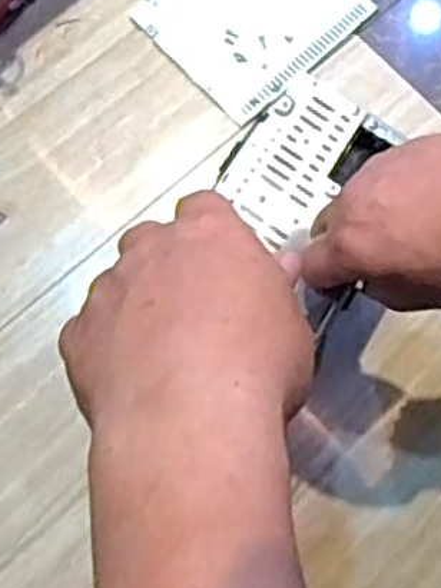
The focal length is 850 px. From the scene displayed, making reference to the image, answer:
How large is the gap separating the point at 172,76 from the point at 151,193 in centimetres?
11.2

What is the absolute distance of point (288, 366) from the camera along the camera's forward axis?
27.2 cm

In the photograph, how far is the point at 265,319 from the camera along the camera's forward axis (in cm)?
27.8

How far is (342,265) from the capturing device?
417mm

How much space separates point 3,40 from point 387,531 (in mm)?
530

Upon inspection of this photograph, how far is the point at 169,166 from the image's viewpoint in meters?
0.745

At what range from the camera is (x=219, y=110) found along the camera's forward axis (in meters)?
0.751

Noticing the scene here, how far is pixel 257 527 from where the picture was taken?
235mm

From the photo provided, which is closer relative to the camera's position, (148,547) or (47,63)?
(148,547)

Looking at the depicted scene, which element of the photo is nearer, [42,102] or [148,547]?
[148,547]

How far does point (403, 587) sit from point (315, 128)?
357 mm

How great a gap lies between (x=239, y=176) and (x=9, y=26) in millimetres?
355

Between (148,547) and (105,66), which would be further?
(105,66)

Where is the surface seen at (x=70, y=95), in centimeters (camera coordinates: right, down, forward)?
(-13.7, -18.1, 75.8)

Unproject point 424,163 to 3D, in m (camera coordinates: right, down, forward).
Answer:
(0.096, -0.061, 0.395)

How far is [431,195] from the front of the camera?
387mm

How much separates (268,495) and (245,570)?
0.021 meters

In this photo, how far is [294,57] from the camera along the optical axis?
757 mm

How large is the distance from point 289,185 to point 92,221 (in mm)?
250

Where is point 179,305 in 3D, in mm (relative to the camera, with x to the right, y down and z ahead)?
(-13, 3, 280)

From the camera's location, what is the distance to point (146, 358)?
0.876 ft
